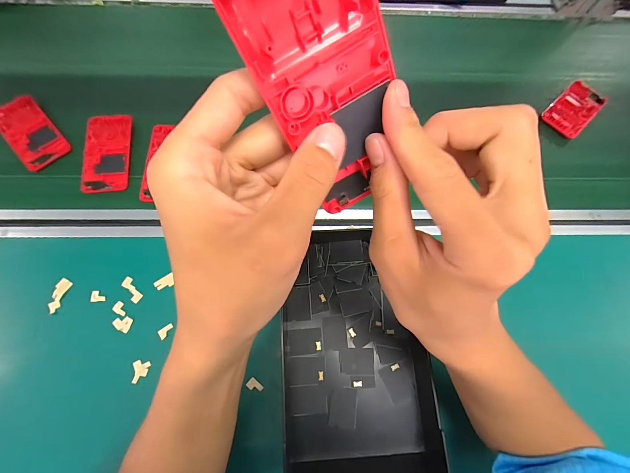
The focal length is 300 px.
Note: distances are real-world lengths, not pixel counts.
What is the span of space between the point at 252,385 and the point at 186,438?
0.161 m

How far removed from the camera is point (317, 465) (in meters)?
0.325

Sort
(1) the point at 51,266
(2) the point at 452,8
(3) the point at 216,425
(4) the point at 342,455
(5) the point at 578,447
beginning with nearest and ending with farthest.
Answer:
(3) the point at 216,425, (5) the point at 578,447, (4) the point at 342,455, (2) the point at 452,8, (1) the point at 51,266

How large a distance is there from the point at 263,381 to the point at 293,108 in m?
0.322

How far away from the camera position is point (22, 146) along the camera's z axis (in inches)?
17.11

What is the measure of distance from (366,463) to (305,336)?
153mm

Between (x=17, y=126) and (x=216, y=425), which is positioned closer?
(x=216, y=425)

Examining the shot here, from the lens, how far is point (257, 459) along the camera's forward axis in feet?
1.078

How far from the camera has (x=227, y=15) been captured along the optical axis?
0.371ft

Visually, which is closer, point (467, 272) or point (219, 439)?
point (467, 272)

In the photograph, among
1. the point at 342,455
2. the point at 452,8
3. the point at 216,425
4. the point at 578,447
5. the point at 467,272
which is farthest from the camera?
the point at 452,8

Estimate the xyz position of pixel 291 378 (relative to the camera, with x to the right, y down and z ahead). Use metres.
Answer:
(-0.027, 0.166, 0.346)

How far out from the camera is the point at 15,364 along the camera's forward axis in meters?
0.824

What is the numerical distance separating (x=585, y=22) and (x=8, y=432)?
5.547 ft

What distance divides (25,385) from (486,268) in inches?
49.24

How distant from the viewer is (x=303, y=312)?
36.4 centimetres

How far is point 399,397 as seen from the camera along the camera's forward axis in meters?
0.344

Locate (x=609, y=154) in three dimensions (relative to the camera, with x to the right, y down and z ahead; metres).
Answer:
(0.554, -0.154, 0.556)

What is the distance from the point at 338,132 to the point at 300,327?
0.276 meters

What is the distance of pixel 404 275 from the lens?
0.513ft

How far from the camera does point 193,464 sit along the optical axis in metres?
0.210

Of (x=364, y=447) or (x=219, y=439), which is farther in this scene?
(x=364, y=447)

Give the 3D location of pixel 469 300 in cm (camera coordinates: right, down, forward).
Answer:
(7.2, 2.9, 13.7)
